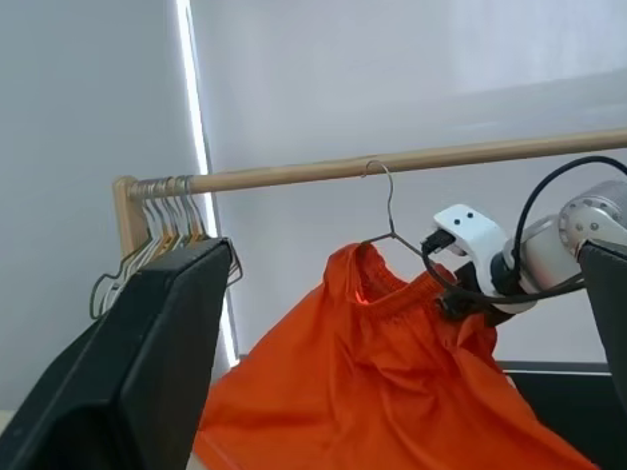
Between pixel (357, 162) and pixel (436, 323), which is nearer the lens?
pixel (436, 323)
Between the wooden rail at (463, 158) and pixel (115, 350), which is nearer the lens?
pixel (115, 350)
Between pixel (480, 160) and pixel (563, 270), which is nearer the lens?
pixel (563, 270)
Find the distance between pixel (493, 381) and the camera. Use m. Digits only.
0.476
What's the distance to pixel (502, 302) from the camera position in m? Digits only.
0.446
